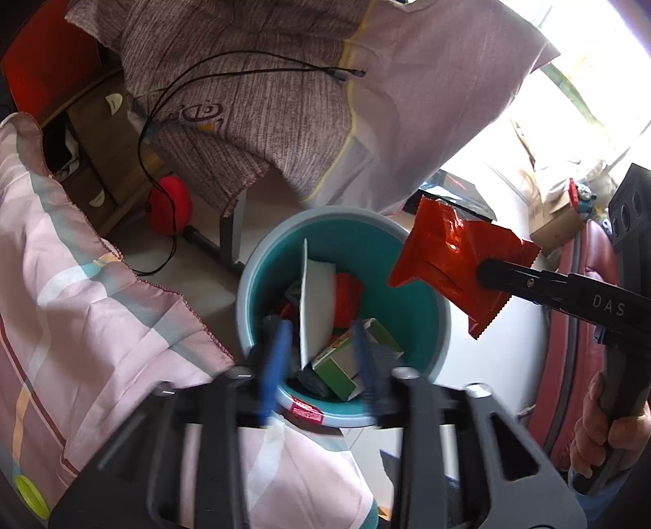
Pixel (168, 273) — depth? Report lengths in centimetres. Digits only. 60
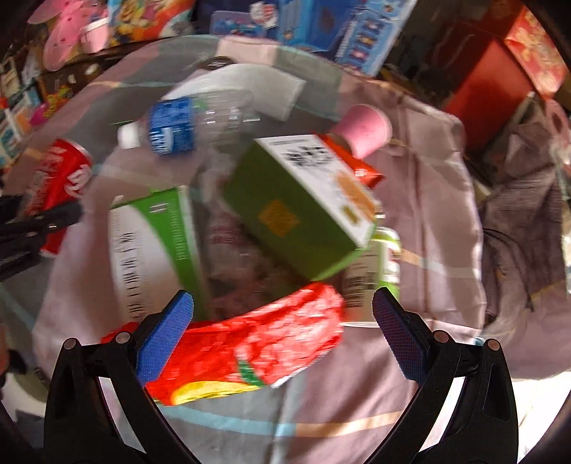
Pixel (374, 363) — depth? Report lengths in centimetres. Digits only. 18
